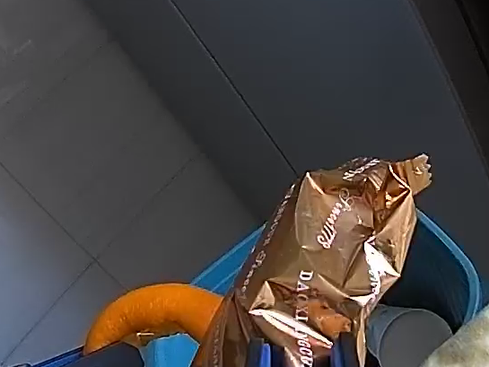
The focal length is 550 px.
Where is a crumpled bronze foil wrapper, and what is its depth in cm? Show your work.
Location: (328, 264)
Edges: (253, 247), (377, 304)
Apparent span = sqrt((377 - 253)**2 + (304 - 247)**2) = 136 px
True span ~ 3.6 cm
Depth = focal length * true span / apparent span = 550 * 3.6 / 136 = 14.6 cm
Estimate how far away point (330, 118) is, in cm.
89.0
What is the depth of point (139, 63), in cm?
131.7
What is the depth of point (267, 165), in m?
1.24
